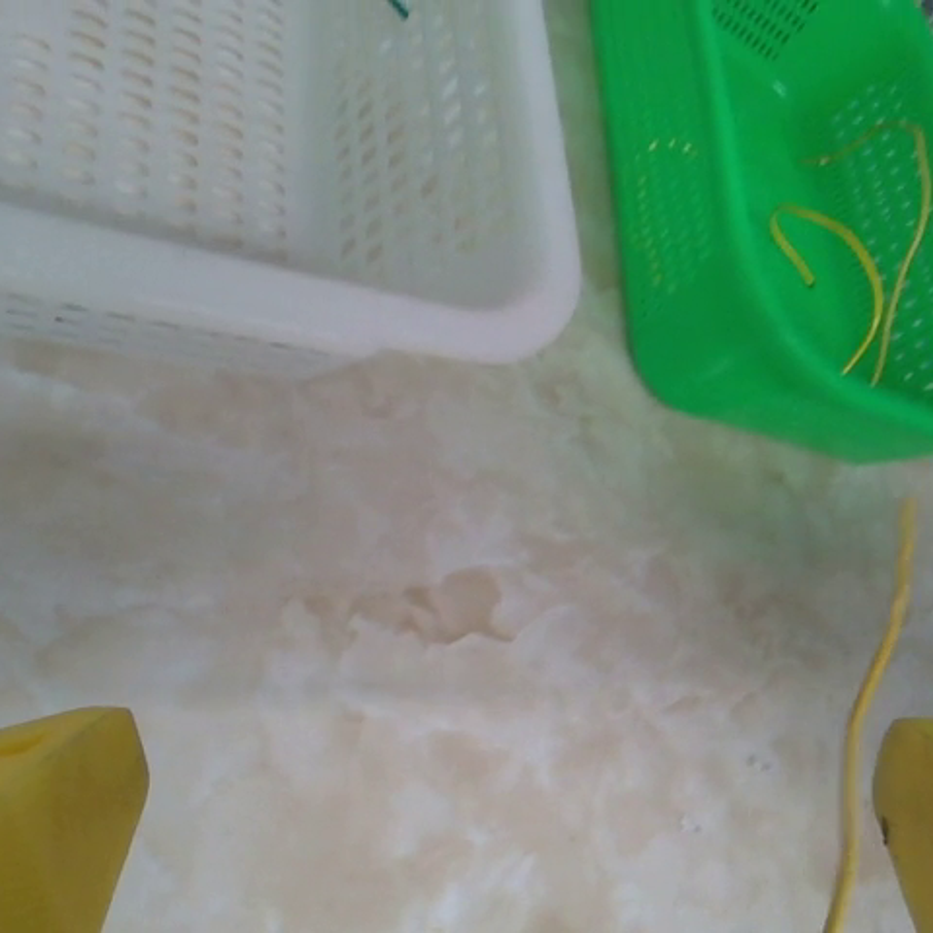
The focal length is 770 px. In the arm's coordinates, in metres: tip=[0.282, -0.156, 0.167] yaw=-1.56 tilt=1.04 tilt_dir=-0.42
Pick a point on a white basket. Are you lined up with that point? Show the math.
White basket: pixel (290, 185)
Where the gripper would land if lowered straight down: (181, 793)
Error right in the image: about -0.003 m
Error up in the image: about 0.211 m
Image right, in the arm's axes = (cos(yaw), sin(yaw)) = (cos(-1.56), sin(-1.56)) = (0.011, -1.000)
Image up, in the arm's axes = (-sin(yaw), cos(yaw)) = (1.000, 0.011)
Move = error right * image right + error up * image up = -0.003 * (0.011, -1.000) + 0.211 * (1.000, 0.011) = (0.211, 0.005) m
Target = tip + move = (0.282, -0.156) + (0.211, 0.005) = (0.493, -0.151) m
Distance to move = sqrt(0.211^2 + 0.005^2) = 0.211 m
Lined up (within 0.02 m)? 0.211 >= 0.02, so no
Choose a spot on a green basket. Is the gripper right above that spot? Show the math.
Green basket: pixel (687, 131)
Where the gripper would land if lowered straight down: (181, 793)
Error right in the image: about 0.139 m
Error up in the image: about 0.267 m
Image right, in the arm's axes = (cos(yaw), sin(yaw)) = (cos(-1.56), sin(-1.56)) = (0.011, -1.000)
Image up, in the arm's axes = (-sin(yaw), cos(yaw)) = (1.000, 0.011)
Move = error right * image right + error up * image up = 0.139 * (0.011, -1.000) + 0.267 * (1.000, 0.011) = (0.269, -0.136) m
Target = tip + move = (0.282, -0.156) + (0.269, -0.136) = (0.551, -0.292) m
Distance to move = sqrt(0.269^2 + (-0.136)^2) = 0.301 m
Lined up (within 0.02 m)? 0.301 >= 0.02, so no
